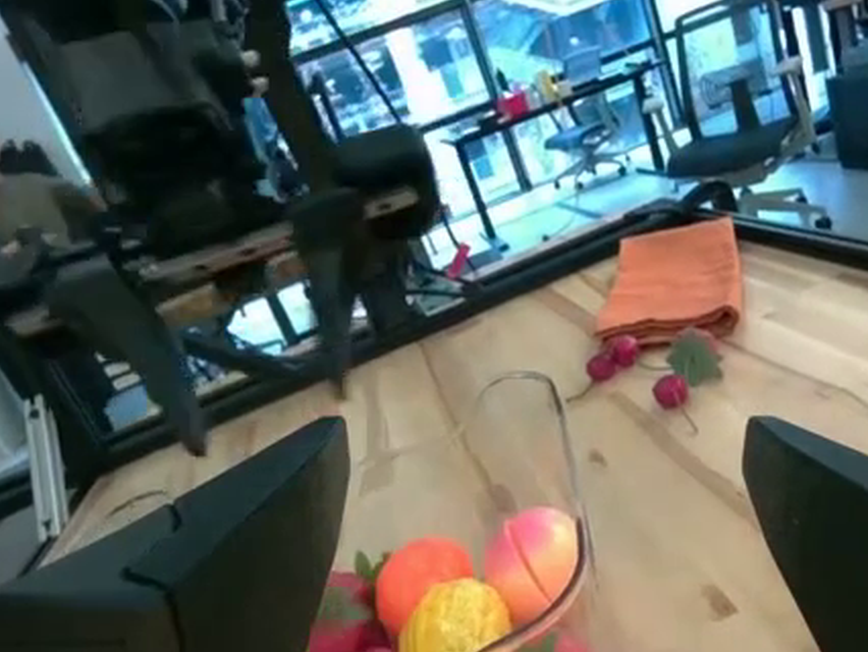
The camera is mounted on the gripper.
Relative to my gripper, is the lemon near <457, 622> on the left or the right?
left
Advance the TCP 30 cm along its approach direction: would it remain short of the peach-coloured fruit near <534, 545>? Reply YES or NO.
NO
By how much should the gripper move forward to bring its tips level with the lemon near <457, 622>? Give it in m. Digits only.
0.116
